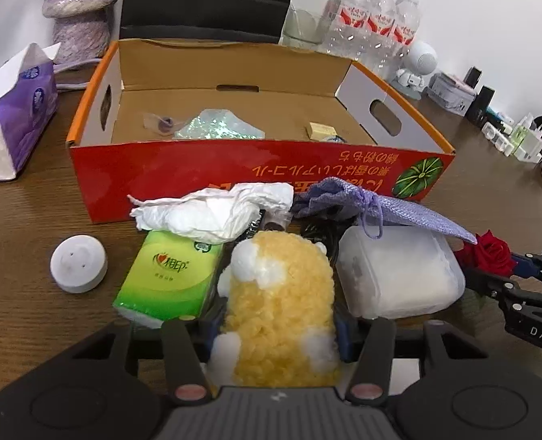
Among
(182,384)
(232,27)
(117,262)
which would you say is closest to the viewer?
(182,384)

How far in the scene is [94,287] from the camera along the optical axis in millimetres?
163

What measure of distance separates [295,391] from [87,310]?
0.495ft

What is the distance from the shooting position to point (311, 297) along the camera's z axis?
118 millimetres

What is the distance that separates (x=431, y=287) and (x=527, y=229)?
1.141 feet

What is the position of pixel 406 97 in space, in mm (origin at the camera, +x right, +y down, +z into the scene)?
(288, -266, 563)

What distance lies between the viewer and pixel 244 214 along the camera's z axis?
0.18 m

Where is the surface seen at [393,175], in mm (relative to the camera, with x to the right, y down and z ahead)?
(107, -40, 247)

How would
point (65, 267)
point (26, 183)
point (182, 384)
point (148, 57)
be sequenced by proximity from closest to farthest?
1. point (182, 384)
2. point (65, 267)
3. point (26, 183)
4. point (148, 57)

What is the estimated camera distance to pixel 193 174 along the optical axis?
0.19 m

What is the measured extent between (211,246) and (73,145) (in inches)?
4.17

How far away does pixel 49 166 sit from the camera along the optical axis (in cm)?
21.9

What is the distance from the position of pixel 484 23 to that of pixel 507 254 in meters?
0.70

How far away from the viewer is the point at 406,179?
260 millimetres

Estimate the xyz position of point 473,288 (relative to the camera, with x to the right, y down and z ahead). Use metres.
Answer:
(0.162, 0.054, 0.197)

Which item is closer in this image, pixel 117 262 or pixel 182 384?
pixel 182 384

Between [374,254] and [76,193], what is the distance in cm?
22.7

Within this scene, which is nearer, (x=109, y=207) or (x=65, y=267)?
(x=65, y=267)

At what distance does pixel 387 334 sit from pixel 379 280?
0.303ft

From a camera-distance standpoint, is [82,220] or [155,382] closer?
[155,382]

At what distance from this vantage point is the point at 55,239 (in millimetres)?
176

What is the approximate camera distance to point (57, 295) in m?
0.15

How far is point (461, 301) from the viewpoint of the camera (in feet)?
0.73
